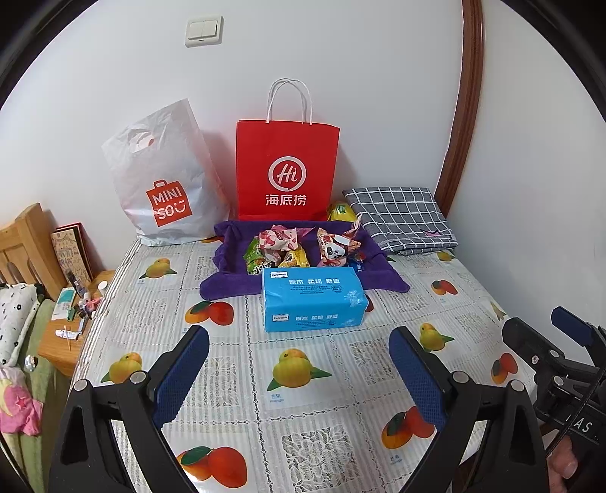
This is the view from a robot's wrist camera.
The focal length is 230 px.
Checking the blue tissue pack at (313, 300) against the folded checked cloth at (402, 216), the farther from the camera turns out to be the folded checked cloth.
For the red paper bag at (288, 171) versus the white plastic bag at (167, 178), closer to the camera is the white plastic bag.
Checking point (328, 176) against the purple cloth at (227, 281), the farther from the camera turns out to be point (328, 176).
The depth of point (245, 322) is 35.0 centimetres.
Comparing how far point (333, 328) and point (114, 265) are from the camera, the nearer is point (333, 328).
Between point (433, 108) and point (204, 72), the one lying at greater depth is point (433, 108).
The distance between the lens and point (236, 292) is 39.0 centimetres.
